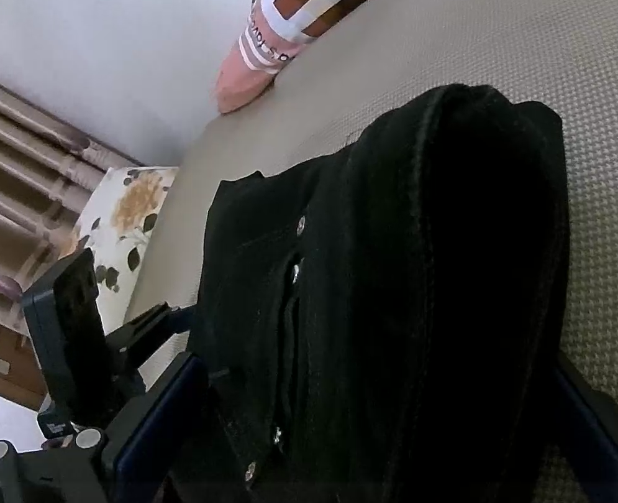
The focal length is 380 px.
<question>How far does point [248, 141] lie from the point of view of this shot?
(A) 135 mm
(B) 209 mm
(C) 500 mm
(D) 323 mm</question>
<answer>(C) 500 mm</answer>
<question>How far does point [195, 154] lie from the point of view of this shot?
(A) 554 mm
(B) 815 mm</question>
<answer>(B) 815 mm</answer>
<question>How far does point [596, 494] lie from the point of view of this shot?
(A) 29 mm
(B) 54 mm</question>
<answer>(B) 54 mm</answer>
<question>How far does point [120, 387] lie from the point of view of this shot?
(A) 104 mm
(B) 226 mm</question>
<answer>(B) 226 mm</answer>
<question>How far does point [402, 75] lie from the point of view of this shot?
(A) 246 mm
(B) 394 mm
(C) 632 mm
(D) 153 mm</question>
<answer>(A) 246 mm</answer>
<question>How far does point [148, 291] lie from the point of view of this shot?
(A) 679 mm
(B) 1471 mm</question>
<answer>(A) 679 mm</answer>
